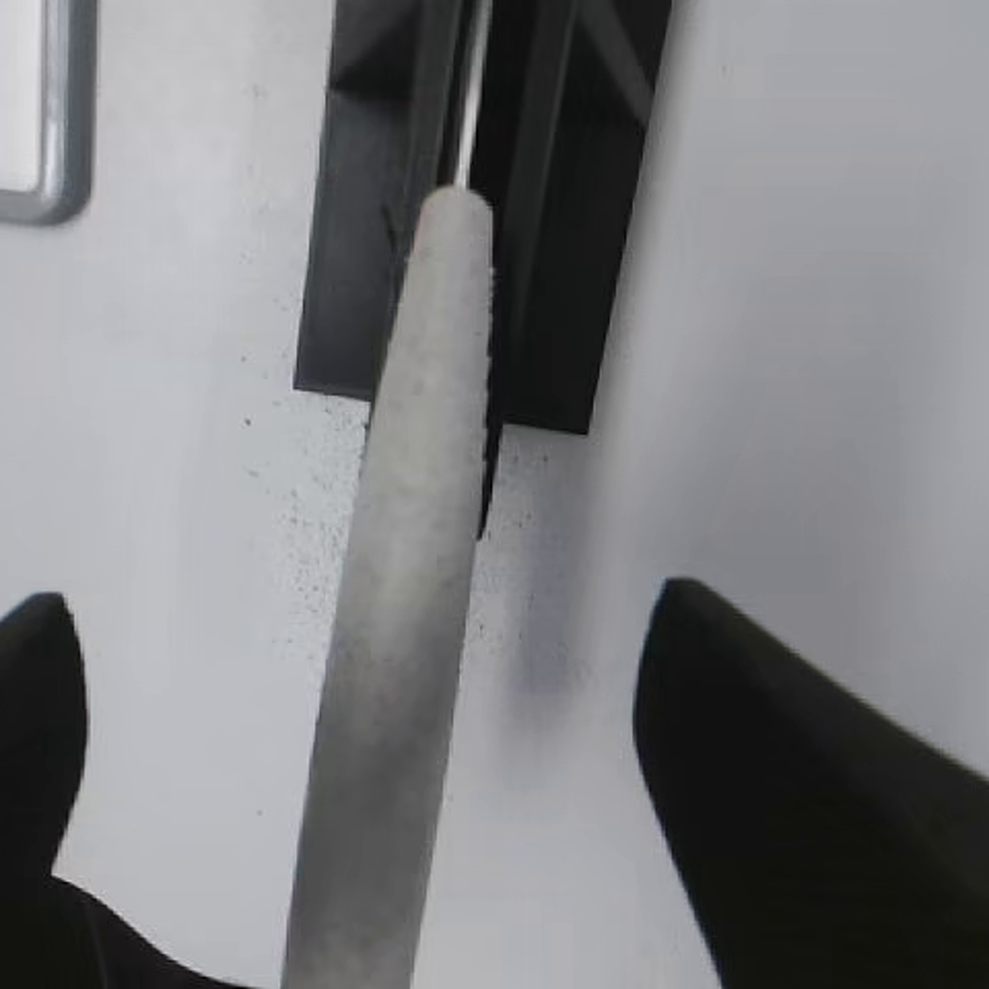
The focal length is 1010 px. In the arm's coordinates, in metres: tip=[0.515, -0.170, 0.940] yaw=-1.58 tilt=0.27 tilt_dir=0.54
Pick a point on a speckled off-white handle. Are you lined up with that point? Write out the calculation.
Speckled off-white handle: at (400, 623)
Going straight down, the gripper lands at: (373, 639)
Error right in the image ≈ 0.004 m
Error up in the image ≈ 0.002 m
Image right, in the arm's axes = (cos(yaw), sin(yaw)) = (cos(-1.58), sin(-1.58)) = (-0.009, -1.000)
Image up, in the arm's axes = (-sin(yaw), cos(yaw)) = (1.000, -0.009)
Move = error right · image right + error up · image up = 0.004 · (-0.009, -1.000) + 0.002 · (1.000, -0.009) = (0.002, -0.004) m
New position = tip + move = (0.515, -0.170) + (0.002, -0.004) = (0.517, -0.174) m
Length of the move = √(0.002² + (-0.004)²) = 0.004 m
Lined up (within 0.02 m)? 0.004 < 0.02, so yes
